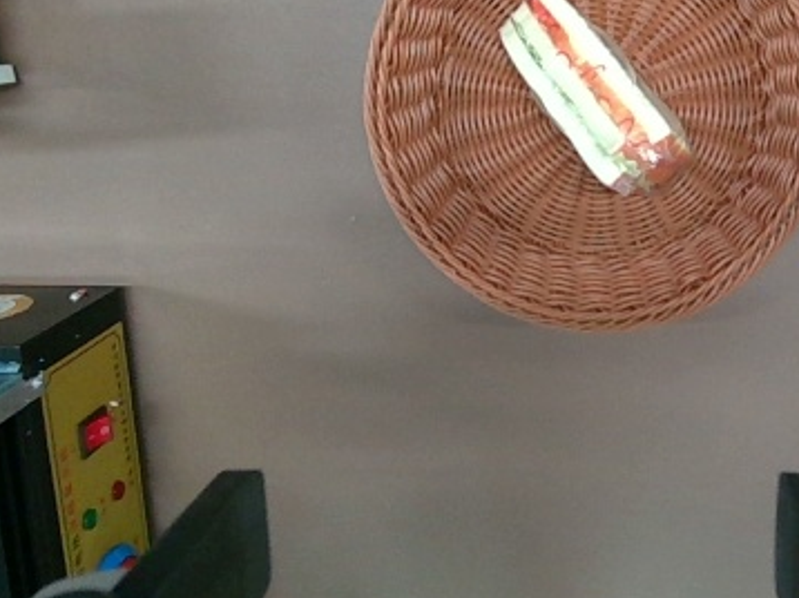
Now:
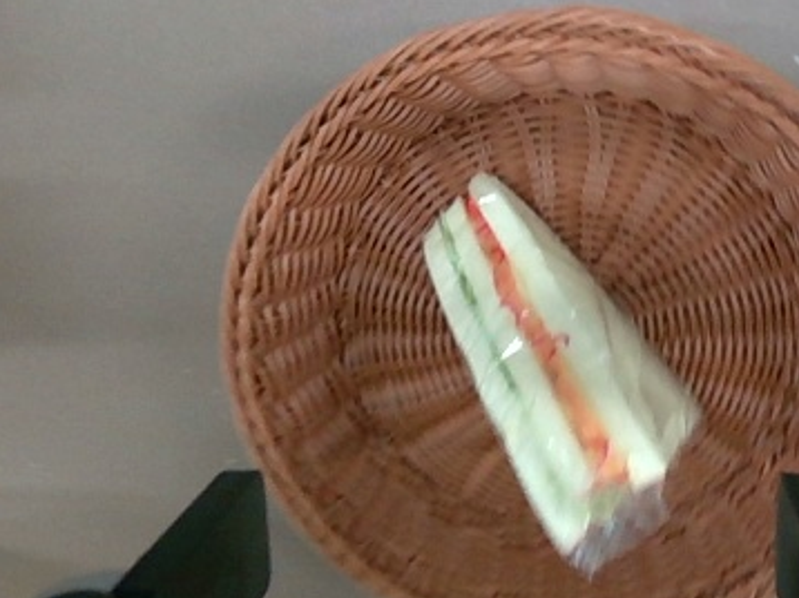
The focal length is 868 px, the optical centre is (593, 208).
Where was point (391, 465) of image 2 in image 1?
[473, 208]
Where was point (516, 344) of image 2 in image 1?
[569, 75]
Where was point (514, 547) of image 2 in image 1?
[562, 266]
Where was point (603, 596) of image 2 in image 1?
[626, 291]
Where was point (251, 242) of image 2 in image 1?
[387, 26]
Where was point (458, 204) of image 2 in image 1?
[523, 5]
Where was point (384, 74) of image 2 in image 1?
out of view
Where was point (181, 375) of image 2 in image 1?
[319, 152]
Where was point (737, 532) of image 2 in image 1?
[719, 242]
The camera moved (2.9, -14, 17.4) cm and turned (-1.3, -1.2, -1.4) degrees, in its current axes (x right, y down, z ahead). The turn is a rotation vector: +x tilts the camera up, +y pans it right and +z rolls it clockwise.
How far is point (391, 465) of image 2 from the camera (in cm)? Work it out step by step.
Match in image 1: (473, 208)
Lens distortion: small
With the camera's turn undone = (473, 208) rotated by (1.3, 1.2, 1.4) degrees = (492, 186)
Shift in y = 186 - 465 = -279 px
Pixels from centre = 186 - 208 = -22 px
Depth = (focal length * move down - pixels from centre * move ahead) / shift = (868 * (-14) - (-22) * 17.4) / (-279) = (-12152 - (-382.8)) / (-279) = -11769.2 / (-279) = 42.2 cm
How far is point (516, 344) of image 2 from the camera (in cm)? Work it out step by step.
Match in image 1: (569, 75)
Lens distortion: small
With the camera's turn undone = (569, 75) rotated by (1.3, 1.2, 1.4) degrees = (591, 54)
Shift in y = 54 - 344 = -290 px
Pixels from centre = 54 - 208 = -154 px
Depth = (focal length * move down - pixels from centre * move ahead) / shift = (868 * (-14) - (-154) * 17.4) / (-290) = (-12152 - (-2679.6)) / (-290) = -9472.4 / (-290) = 32.7 cm
